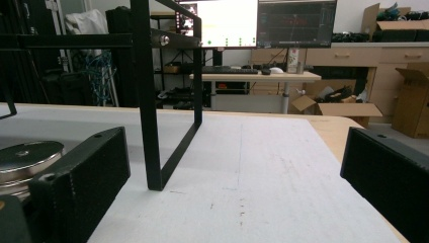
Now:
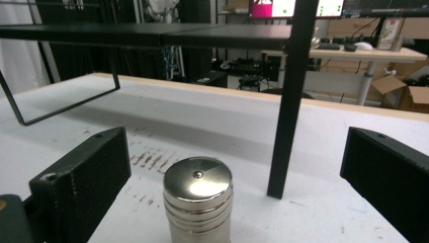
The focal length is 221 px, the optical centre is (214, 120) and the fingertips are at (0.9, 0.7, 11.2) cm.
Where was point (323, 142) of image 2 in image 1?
[218, 141]
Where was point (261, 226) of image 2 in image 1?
[133, 216]
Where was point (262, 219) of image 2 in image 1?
[136, 210]
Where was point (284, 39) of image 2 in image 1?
[133, 34]
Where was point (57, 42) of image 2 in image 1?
out of view
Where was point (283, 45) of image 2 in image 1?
[131, 39]
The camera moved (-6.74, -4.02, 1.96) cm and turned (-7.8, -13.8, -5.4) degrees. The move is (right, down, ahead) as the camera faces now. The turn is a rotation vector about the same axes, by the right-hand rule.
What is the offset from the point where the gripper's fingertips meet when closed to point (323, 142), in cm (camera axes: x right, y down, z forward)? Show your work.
Match in image 1: (218, 141)
Lens distortion: small
Corrected for the turn = (218, 141) rotated by (7.8, 13.8, 5.4) degrees = (272, 114)
Disparity in x = 272 − 323 = -51 px
Pixels from centre = 272 − 214 = 58 px
Depth = (focal length × move right − pixels from centre × move ahead) / disparity = (221 × (-6.74) − 58 × 1.96) / (-51) = (-1489.54 − 113.68) / (-51) = -1603.22 / (-51) = 31.4 cm
Right of the camera = (x − centre x) × depth / focal length = (323 − 214) × 31.4 / 221 = 15.5 cm
Down from the camera = (y − centre y) × depth / focal length = (142 − 120) × 31.4 / 221 = 3.1 cm
From the fingertips = (right, down, depth) − fingertips = (15.5, 3.1, 31.4) − (0.9, 0.7, 11.2) = (14.6, 2.4, 20.2) cm
Would the fingertips close on that exact spot? no
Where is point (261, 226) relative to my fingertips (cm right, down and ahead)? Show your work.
Match in image 1: (133, 216)
Lens distortion: small
Corrected for the turn = (133, 216) rotated by (7.8, 13.8, 5.4) degrees = (185, 173)
Disparity in x = 185 − 261 = -76 px
Pixels from centre = 185 − 214 = -29 px
Depth = (focal length × move right − pixels from centre × move ahead) / disparity = (221 × (-6.74) − (-29) × 1.96) / (-76) = (-1489.54 − (-56.84)) / (-76) = -1432.7 / (-76) = 18.9 cm
Right of the camera = (x − centre x) × depth / focal length = (261 − 214) × 18.9 / 221 = 4.0 cm
Down from the camera = (y − centre y) × depth / focal length = (226 − 120) × 18.9 / 221 = 9.1 cm
From the fingertips = (right, down, depth) − fingertips = (4.0, 9.1, 18.9) − (0.9, 0.7, 11.2) = (3.1, 8.4, 7.7) cm
Would the fingertips close on that exact spot? no
